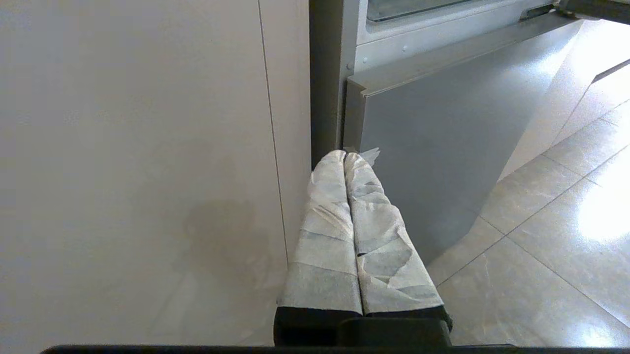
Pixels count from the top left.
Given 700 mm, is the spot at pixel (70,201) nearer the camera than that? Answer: Yep.
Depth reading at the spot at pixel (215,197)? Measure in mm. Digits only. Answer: 471
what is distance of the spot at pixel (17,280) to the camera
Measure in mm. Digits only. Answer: 376
